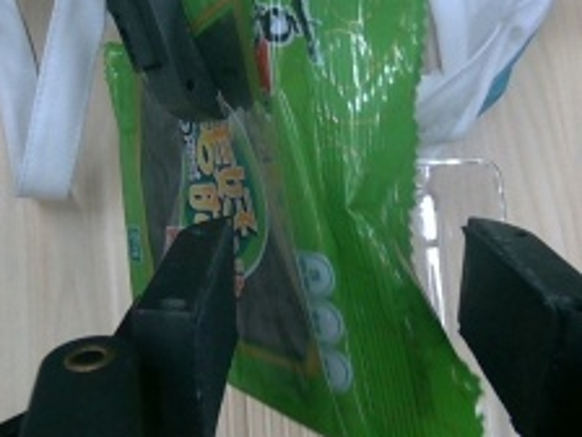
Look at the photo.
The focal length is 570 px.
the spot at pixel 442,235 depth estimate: 343 mm
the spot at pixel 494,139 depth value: 353 mm
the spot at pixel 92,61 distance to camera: 267 mm
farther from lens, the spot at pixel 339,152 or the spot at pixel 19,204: The spot at pixel 19,204
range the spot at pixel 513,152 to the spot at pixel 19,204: 296 mm
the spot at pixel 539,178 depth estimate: 354 mm
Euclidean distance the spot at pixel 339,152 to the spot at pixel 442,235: 242 mm
